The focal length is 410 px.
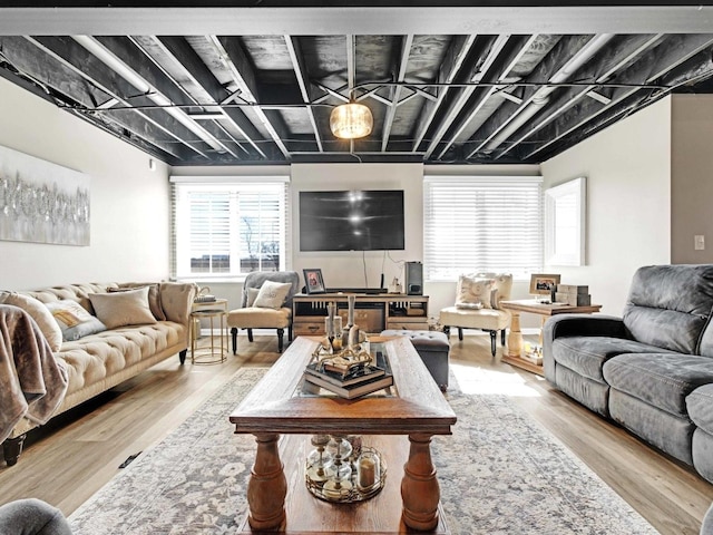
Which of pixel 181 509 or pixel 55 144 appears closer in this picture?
pixel 181 509

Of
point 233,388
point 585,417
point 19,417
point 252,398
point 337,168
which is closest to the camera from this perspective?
point 252,398

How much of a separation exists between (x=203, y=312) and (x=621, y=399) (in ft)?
11.8

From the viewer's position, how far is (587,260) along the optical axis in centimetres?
462

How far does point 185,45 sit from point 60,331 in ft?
7.25

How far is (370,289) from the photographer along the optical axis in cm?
536

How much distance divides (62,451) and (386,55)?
3.38 m

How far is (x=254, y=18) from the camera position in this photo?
207cm

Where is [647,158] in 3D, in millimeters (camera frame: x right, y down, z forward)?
(2626, -979, 3660)

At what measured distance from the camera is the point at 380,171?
5.57m

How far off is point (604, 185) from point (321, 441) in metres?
4.13

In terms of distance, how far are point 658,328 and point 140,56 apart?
4251 mm

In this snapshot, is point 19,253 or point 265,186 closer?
point 19,253

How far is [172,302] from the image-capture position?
13.3ft

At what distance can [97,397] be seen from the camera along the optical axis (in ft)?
10.5

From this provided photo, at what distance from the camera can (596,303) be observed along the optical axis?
4383 millimetres

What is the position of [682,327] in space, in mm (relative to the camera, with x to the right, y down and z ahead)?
(2125, 389, 2648)

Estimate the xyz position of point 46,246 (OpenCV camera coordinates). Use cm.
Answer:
(-263, -17, 344)

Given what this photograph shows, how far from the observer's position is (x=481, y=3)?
1979mm

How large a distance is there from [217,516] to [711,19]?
3.31 m

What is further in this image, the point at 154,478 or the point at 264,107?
the point at 264,107

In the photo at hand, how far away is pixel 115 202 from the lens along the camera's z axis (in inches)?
175

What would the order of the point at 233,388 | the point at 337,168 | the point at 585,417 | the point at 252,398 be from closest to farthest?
1. the point at 252,398
2. the point at 585,417
3. the point at 233,388
4. the point at 337,168
